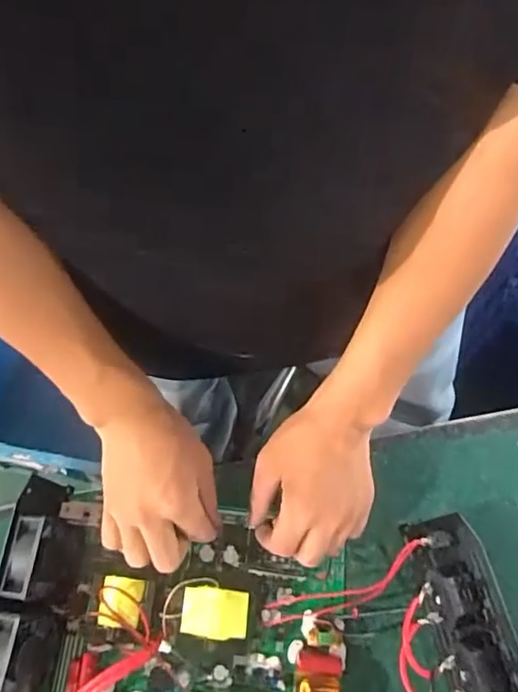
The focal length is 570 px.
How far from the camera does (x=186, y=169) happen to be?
0.353 metres

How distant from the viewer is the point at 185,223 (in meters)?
0.366

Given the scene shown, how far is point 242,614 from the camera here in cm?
42.2

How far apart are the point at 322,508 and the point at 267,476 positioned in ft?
0.189

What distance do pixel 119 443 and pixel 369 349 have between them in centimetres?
19.5

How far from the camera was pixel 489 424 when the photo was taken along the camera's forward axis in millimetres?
525

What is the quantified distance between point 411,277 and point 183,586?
283 mm

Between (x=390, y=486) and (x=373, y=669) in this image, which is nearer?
(x=373, y=669)

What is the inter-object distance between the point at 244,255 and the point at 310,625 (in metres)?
0.293

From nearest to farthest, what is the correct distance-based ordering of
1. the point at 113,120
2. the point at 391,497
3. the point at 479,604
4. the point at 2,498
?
the point at 113,120 → the point at 479,604 → the point at 391,497 → the point at 2,498

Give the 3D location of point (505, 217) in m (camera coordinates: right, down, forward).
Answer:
(0.141, -0.073, 0.331)

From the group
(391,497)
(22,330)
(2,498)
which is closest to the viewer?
(22,330)

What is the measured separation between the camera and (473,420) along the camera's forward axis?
531 mm

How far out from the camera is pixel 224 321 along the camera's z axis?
39.8cm

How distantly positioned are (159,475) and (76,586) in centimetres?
14.5

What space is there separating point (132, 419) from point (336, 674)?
0.242 metres

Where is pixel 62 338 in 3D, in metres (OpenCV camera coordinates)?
(-0.135, -0.005, 0.381)

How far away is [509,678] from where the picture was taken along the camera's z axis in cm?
39.9

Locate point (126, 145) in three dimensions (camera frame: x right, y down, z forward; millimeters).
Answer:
(-79, -119, 334)

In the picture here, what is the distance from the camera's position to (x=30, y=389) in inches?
52.86

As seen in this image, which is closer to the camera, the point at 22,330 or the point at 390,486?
the point at 22,330

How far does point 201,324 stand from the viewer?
0.397 metres

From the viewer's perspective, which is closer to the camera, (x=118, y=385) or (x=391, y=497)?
(x=118, y=385)
